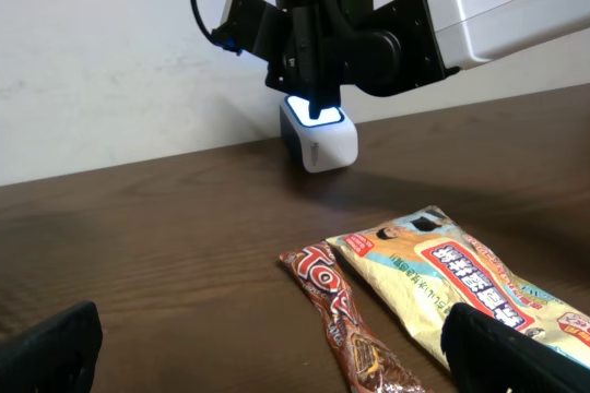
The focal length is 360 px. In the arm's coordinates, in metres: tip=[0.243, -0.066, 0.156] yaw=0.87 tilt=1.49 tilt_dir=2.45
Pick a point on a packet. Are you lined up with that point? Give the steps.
Packet: pixel (431, 269)
Where the gripper would land if lowered vertically: below the picture
Gap right in the picture ≈ 0.123 m
Gap up in the picture ≈ 0.149 m
Picture right, in the arm's axes = (cos(yaw), sin(yaw)) = (cos(0.87), sin(0.87)) = (0.645, 0.764)
Picture up, in the arm's axes = (-sin(yaw), cos(yaw)) = (-0.764, 0.645)
Move = gap right · picture right + gap up · picture up = 0.123 · (0.645, 0.764) + 0.149 · (-0.764, 0.645) = (-0.035, 0.190) m
Target = tip + move = (0.243, -0.066) + (-0.035, 0.190) = (0.208, 0.124) m
Distance to move = √((-0.035)² + 0.190²) = 0.193 m
Lined up (within 0.02 m)? 0.193 ≥ 0.02, so no
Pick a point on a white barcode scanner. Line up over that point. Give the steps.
White barcode scanner: pixel (321, 140)
Where the gripper would land if lowered vertically: below the picture
Gap right in the picture ≈ 0.066 m
Gap up in the picture ≈ 0.400 m
Picture right, in the arm's axes = (cos(yaw), sin(yaw)) = (cos(0.87), sin(0.87)) = (0.645, 0.764)
Picture up, in the arm's axes = (-sin(yaw), cos(yaw)) = (-0.764, 0.645)
Move = gap right · picture right + gap up · picture up = 0.066 · (0.645, 0.764) + 0.400 · (-0.764, 0.645) = (-0.263, 0.308) m
Target = tip + move = (0.243, -0.066) + (-0.263, 0.308) = (-0.020, 0.242) m
Distance to move = √((-0.263)² + 0.308²) = 0.405 m
Already lined up (within 0.02 m)? 0.405 ≥ 0.02, so no
